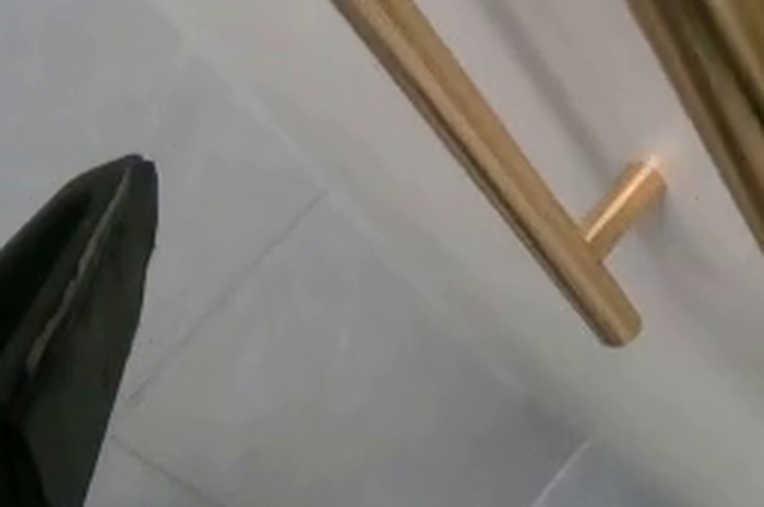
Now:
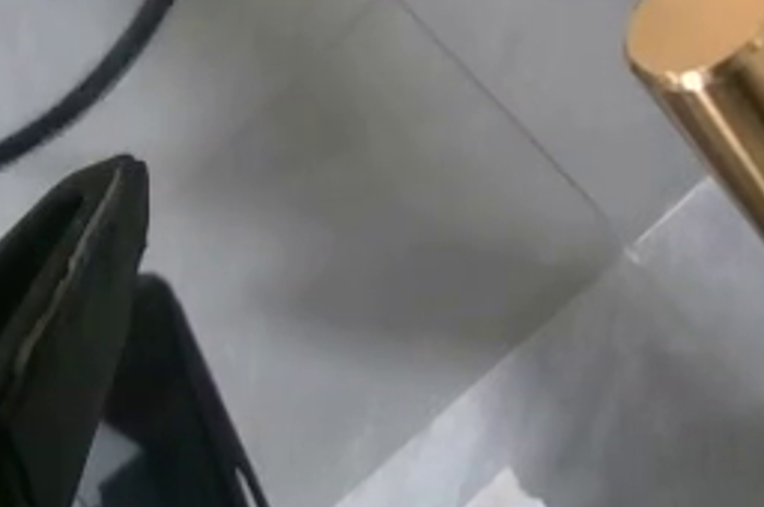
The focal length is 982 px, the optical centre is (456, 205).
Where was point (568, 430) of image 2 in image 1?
out of view
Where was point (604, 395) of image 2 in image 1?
out of view
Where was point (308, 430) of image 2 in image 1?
out of view
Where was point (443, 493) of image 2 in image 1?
out of view
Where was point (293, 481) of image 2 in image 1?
out of view
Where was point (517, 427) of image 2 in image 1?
out of view
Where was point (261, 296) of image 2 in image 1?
out of view
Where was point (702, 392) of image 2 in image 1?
out of view
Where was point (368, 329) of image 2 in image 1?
out of view
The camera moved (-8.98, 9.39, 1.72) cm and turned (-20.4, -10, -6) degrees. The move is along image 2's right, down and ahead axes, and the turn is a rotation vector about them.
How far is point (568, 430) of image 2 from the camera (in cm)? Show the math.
Match in image 1: out of view, so can't triangulate
Estimated depth ≈ 86.6 cm
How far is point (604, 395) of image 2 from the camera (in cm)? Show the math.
Match in image 1: out of view, so can't triangulate
Estimated depth ≈ 85.6 cm
